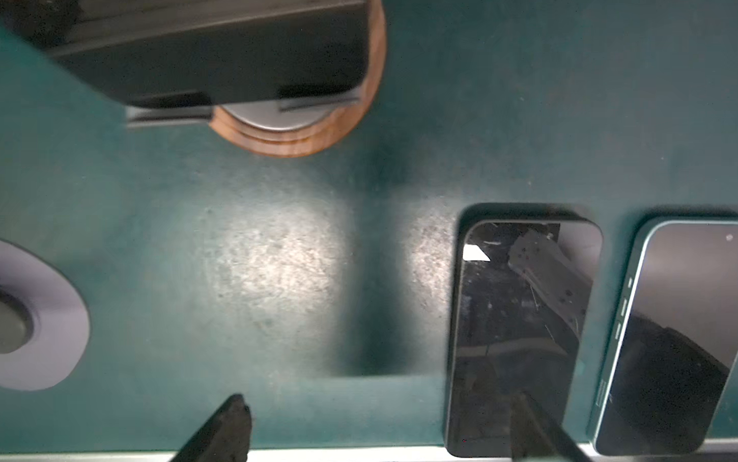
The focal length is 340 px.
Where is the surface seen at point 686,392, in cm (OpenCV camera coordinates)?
(18.7, 8.9, 20.1)

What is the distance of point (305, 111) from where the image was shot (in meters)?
0.152

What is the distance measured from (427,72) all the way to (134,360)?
0.710 feet

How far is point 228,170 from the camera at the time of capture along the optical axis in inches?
6.63

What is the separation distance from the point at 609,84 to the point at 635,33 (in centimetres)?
2.2

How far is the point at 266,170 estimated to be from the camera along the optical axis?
0.553ft

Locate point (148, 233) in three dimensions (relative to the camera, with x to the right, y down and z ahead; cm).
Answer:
(-11.2, 0.1, 17.8)

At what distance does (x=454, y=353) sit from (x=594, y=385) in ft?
0.303

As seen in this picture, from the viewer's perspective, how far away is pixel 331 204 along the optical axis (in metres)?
0.174

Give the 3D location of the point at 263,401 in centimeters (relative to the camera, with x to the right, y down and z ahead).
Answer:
(-6.2, 9.5, 21.1)

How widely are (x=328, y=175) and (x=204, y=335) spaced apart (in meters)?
0.112

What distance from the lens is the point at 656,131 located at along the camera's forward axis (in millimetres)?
161

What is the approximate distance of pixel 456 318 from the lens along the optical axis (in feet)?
0.614

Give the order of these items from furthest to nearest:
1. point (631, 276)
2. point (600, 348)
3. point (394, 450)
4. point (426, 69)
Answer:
point (394, 450)
point (600, 348)
point (631, 276)
point (426, 69)

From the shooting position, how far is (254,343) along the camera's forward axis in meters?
0.199

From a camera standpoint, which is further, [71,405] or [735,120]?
[71,405]

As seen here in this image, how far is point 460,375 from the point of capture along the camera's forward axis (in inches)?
7.84

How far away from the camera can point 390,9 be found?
0.479 feet

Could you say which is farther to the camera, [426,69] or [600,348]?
[600,348]

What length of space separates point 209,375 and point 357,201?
0.131m

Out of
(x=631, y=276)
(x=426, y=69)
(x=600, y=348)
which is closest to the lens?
(x=426, y=69)

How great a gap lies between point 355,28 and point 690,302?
22.1 centimetres
